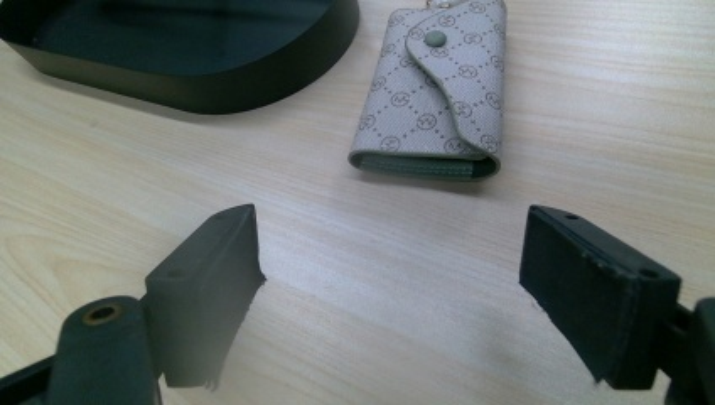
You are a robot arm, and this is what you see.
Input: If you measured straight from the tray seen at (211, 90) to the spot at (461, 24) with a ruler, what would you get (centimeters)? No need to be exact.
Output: As the crow flies, the tray seen at (211, 90) to the spot at (461, 24) is 13 centimetres.
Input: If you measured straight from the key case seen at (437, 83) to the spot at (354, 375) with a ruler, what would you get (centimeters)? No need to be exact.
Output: As the crow flies, the key case seen at (437, 83) to the spot at (354, 375) is 12 centimetres.
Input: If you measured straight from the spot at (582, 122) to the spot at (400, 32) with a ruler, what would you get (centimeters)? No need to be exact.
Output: As the crow flies, the spot at (582, 122) to the spot at (400, 32) is 10 centimetres.
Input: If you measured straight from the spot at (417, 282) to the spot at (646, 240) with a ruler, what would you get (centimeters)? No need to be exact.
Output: As the crow flies, the spot at (417, 282) to the spot at (646, 240) is 9 centimetres.
